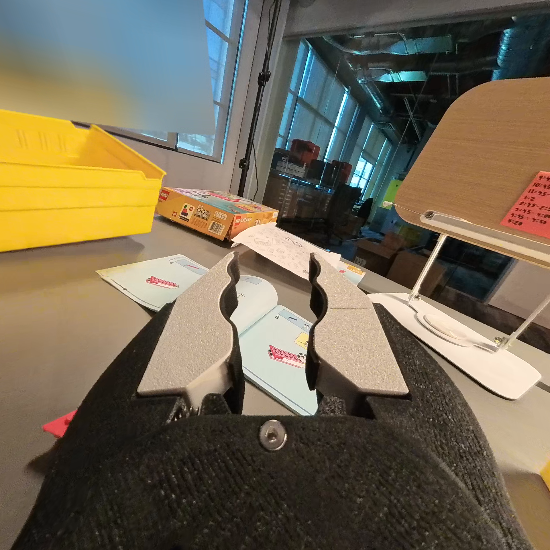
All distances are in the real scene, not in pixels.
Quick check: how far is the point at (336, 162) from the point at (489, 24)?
2579mm
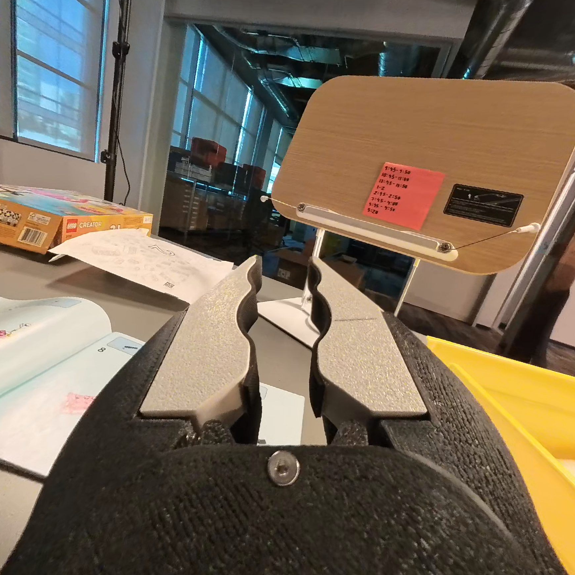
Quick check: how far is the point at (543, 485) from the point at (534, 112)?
388mm
